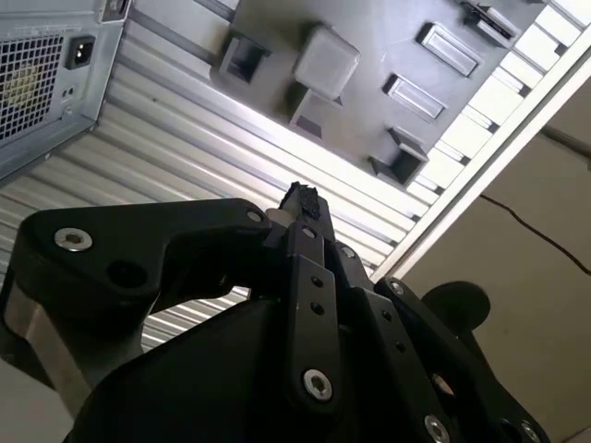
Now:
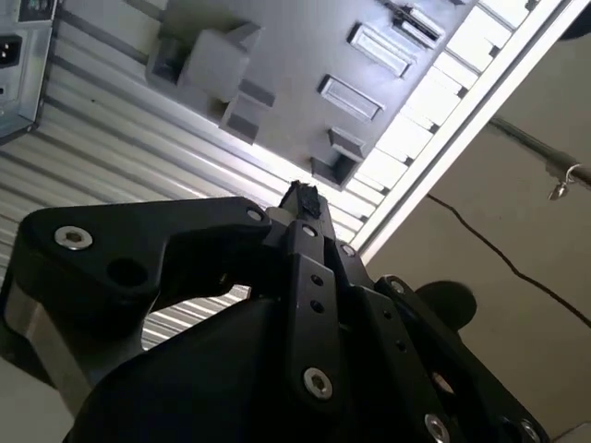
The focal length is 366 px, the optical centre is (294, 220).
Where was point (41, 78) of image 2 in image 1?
[106, 78]
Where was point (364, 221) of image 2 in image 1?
[416, 221]
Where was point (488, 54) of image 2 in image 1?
[555, 52]
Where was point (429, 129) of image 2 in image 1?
[489, 128]
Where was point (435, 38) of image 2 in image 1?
[510, 36]
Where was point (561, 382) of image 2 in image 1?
[573, 382]
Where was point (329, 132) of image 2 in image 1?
[390, 131]
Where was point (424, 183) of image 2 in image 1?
[478, 183]
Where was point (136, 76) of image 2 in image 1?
[201, 75]
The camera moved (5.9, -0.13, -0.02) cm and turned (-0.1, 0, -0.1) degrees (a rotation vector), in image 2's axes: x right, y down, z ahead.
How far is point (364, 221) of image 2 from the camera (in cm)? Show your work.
Same point in image 1: (416, 221)
Lens distortion: small
Without the rotation = (416, 221) rotated by (0.1, 0, 0.1) degrees = (416, 221)
Shift in x = 416 - 364 = 52 px
Pixels from centre = 416 - 294 = 122 px
Depth = (focal length × move right - pixels from centre × move ahead) / shift = (366 × 5.9 - 122 × (-0.02)) / 52 = (2159.4 - (-2.44)) / 52 = 2161.84 / 52 = 41.6 cm
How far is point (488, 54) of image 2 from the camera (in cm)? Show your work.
Same point in image 1: (555, 52)
Lens distortion: small
Without the rotation = (555, 52) rotated by (0.1, 0, 0.1) degrees = (556, 52)
Shift in x = 556 - 488 = 68 px
Pixels from centre = 556 - 294 = 262 px
Depth = (focal length × move right - pixels from centre × move ahead) / shift = (366 × 5.9 - 262 × (-0.02)) / 68 = (2159.4 - (-5.24)) / 68 = 2164.64 / 68 = 31.8 cm
